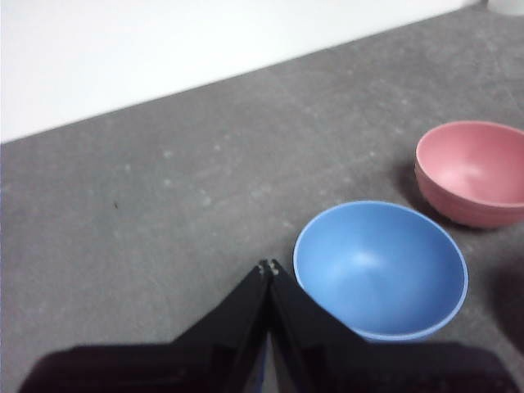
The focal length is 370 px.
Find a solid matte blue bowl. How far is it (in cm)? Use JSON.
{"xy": [375, 262], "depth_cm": 40.7}
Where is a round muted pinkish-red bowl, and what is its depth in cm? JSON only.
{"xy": [468, 161], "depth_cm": 50.1}
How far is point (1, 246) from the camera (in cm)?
49.8
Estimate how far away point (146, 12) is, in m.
0.654
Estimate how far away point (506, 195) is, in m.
0.467
